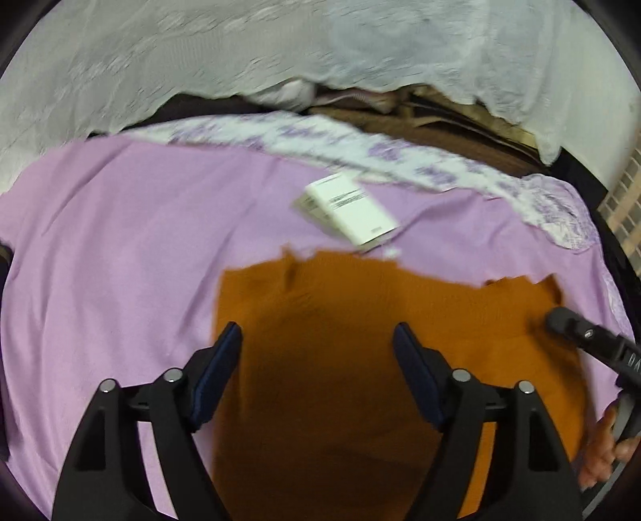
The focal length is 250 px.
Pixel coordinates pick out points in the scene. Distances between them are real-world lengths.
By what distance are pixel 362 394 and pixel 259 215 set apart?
164 mm

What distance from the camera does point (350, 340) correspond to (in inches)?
5.07

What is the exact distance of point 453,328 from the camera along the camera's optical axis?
0.494 ft

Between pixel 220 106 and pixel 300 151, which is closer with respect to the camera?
pixel 300 151

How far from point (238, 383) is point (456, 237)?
0.232 metres

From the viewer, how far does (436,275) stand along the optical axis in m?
0.194

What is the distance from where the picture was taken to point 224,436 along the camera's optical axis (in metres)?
0.091

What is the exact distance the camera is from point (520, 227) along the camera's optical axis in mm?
212

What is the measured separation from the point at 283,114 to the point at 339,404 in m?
0.416

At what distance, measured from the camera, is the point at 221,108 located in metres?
0.365

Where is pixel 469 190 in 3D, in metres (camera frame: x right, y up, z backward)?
(0.167, 0.078, -0.226)

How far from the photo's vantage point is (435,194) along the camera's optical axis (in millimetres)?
235

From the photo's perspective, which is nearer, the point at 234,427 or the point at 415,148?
the point at 234,427

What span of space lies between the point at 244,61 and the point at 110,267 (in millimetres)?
389

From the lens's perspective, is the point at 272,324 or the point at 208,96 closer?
the point at 272,324

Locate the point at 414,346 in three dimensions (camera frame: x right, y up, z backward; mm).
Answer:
(40, -35, -92)

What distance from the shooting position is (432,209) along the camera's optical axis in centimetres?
22.5

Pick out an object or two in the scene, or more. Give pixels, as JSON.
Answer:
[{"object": "purple sheet", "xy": [100, 261]}]
